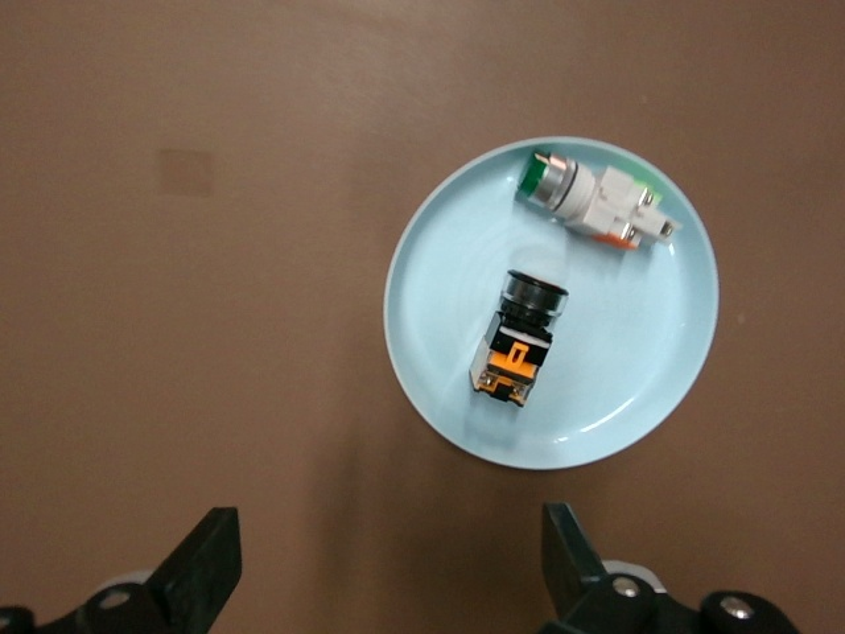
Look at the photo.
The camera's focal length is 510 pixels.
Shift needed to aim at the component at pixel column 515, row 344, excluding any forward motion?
right by 2.2 inches and up by 1.7 inches
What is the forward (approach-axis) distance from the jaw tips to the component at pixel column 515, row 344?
about 4.0 inches
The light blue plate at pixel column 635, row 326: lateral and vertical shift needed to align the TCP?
right by 5.2 inches and up by 1.9 inches
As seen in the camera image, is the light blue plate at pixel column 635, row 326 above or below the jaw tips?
above
